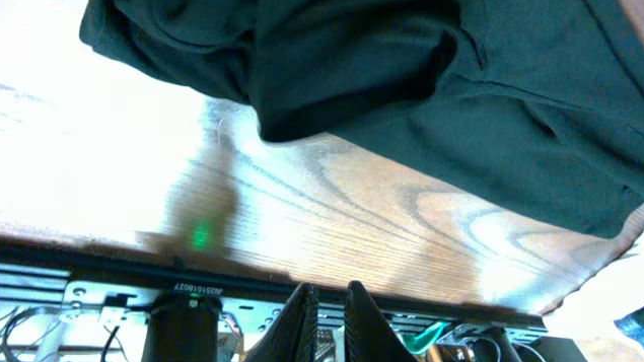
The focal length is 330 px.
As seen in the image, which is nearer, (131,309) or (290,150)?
(290,150)

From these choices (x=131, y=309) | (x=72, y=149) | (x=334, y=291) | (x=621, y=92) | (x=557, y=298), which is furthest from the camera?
(x=557, y=298)

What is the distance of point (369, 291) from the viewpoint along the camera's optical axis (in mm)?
427

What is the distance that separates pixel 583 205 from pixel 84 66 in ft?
1.597

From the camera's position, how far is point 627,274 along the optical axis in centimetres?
53.4

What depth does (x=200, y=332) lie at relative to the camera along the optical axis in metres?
0.306

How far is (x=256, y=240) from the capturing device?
31.6cm

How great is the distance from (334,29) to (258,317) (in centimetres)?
30.4

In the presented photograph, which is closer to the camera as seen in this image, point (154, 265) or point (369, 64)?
point (369, 64)

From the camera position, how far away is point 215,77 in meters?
0.175

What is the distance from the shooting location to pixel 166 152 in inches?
9.13

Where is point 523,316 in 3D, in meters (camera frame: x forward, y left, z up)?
(0.608, -0.378, -0.254)

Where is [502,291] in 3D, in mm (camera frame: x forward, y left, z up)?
(517, -287, -175)

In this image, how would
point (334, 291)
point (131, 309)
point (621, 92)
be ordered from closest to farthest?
point (621, 92) → point (131, 309) → point (334, 291)

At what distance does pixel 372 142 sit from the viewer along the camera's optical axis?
10.02 inches

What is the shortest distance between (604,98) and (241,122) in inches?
10.34

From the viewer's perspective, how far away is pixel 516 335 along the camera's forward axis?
1.945 ft

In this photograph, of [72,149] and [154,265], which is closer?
[72,149]

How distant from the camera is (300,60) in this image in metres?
0.176

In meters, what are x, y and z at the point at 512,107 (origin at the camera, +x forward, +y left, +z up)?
(0.250, -0.146, 0.056)

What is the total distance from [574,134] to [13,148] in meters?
0.413

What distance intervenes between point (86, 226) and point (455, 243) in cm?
37.5

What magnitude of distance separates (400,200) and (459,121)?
3.80 inches
